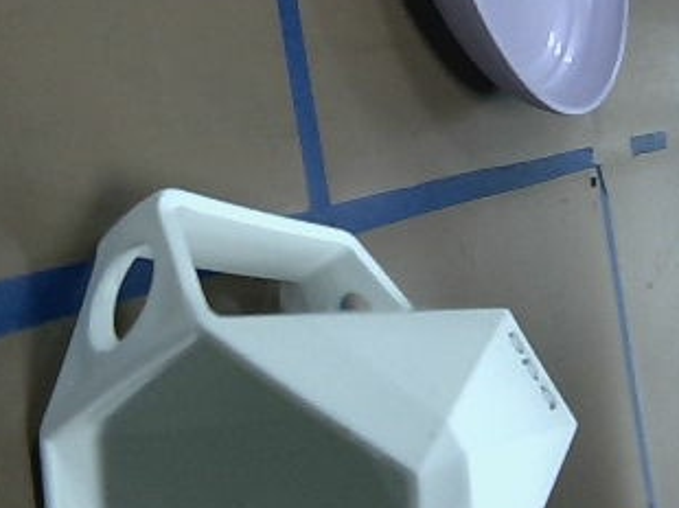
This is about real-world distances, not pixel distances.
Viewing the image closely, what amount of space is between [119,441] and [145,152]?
6.8 cm

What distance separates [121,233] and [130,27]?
0.049 meters

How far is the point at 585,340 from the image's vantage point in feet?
1.442

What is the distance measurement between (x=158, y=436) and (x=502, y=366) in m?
0.079

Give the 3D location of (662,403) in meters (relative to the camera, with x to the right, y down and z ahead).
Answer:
(0.167, 0.078, 0.525)

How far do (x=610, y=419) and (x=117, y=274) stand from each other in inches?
12.23

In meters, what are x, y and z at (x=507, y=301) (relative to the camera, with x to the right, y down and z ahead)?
(0.062, 0.017, 0.374)

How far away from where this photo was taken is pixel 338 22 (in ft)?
0.954

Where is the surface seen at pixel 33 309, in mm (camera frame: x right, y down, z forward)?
(-57, 10, 193)

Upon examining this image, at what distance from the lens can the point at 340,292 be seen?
0.820 ft

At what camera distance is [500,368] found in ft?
0.714

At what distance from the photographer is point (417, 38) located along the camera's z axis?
0.331 m

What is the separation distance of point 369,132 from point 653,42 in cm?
33.9

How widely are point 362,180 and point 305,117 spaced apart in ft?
0.104

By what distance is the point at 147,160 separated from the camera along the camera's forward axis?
0.222m

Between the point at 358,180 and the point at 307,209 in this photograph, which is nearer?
the point at 307,209

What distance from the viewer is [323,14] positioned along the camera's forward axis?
11.20 inches

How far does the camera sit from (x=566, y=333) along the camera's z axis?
1.379 ft

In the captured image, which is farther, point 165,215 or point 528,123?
point 528,123

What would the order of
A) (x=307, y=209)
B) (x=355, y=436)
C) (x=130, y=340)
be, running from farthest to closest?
(x=307, y=209)
(x=130, y=340)
(x=355, y=436)

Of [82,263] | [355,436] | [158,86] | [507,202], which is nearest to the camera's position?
[355,436]

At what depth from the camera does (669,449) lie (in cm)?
52.5

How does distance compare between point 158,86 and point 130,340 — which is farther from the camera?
point 158,86
